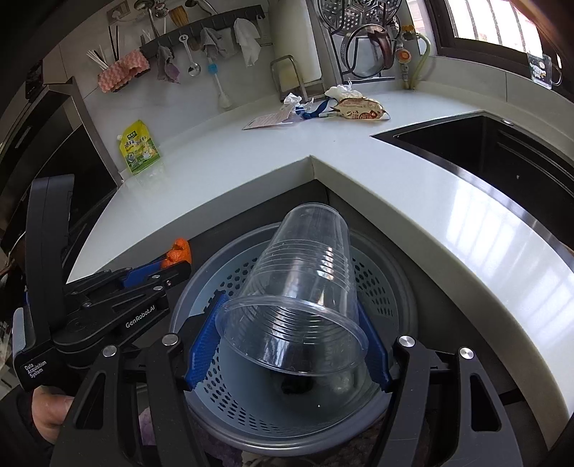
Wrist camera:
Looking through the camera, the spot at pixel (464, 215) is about 133 millimeters away.
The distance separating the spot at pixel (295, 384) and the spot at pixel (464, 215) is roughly 368 millimeters.
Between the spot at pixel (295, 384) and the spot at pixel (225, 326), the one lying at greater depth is the spot at pixel (295, 384).
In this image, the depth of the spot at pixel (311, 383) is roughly 336 millimeters.
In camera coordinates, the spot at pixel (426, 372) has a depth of 54 millimeters.
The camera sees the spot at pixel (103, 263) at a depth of 243 millimeters.
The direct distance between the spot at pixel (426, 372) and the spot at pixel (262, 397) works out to 332 millimeters.
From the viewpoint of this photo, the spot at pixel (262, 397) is 298 millimeters away.
